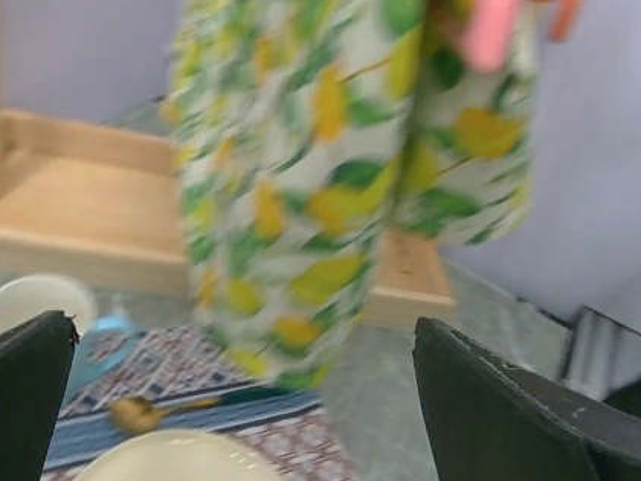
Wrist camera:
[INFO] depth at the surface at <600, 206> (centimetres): 77.5
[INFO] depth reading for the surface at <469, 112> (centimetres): 18.8
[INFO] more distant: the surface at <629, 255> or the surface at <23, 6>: surface at <629, 255>
